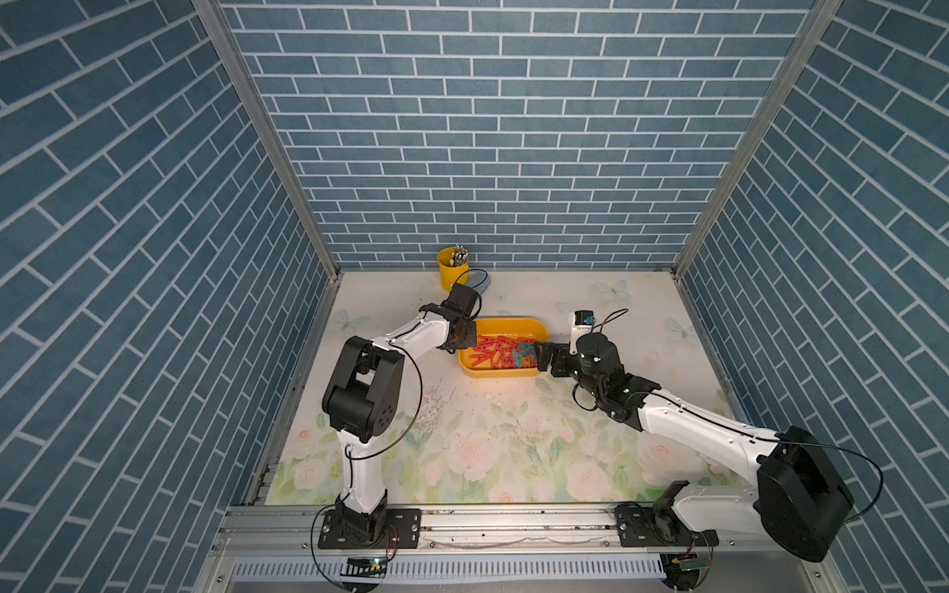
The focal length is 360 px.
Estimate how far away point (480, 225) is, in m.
1.134
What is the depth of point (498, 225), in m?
1.137
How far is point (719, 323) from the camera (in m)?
1.066
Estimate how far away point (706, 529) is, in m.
0.601
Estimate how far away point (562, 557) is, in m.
0.728
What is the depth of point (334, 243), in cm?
117.9
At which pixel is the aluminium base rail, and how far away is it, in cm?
(570, 547), 73.8 cm
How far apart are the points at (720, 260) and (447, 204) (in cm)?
81.4
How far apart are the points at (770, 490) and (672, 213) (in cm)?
87.0
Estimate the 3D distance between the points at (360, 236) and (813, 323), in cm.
118.8
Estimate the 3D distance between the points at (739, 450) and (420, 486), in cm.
62.6
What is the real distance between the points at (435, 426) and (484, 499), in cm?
20.5
